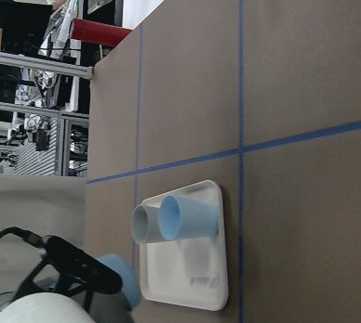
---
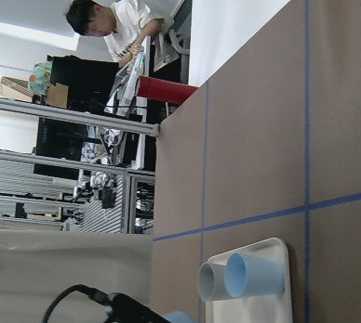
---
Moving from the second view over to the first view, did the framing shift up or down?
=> down
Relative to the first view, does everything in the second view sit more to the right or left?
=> right
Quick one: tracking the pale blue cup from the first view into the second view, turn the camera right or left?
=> right
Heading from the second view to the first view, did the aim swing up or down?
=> down
